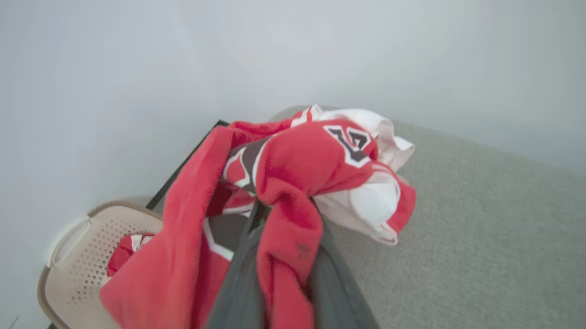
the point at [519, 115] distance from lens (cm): 35.0
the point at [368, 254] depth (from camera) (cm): 23.4
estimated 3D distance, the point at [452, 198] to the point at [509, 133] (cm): 22.8
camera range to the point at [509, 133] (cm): 37.7
